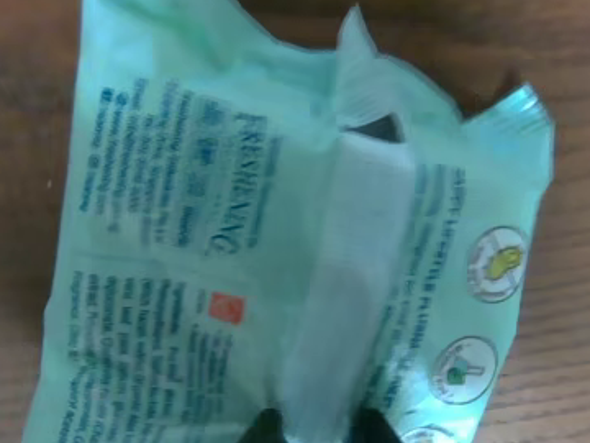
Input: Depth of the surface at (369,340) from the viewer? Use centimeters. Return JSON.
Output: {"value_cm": 9.1}
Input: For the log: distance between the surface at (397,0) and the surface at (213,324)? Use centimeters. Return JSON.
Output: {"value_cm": 6.9}
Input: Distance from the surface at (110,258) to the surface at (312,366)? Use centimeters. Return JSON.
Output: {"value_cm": 4.1}
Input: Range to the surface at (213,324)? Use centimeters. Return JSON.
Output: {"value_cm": 9.8}
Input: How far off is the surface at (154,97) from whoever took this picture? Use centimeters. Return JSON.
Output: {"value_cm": 9.3}
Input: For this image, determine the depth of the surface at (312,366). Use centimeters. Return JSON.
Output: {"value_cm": 9.3}
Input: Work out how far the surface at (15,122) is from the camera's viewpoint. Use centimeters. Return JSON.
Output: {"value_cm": 10.2}
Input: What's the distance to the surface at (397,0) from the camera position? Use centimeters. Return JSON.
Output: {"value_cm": 10.2}
